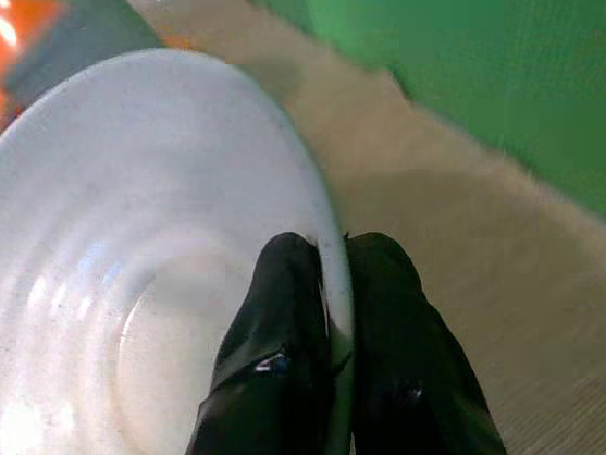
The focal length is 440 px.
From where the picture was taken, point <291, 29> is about 32 centimeters away.
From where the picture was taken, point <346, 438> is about 6 centimeters away.
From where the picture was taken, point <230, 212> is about 13 centimeters away.
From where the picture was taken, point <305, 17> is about 28 centimeters away.
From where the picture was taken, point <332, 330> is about 7 centimeters away.
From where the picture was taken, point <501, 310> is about 16 centimeters away.
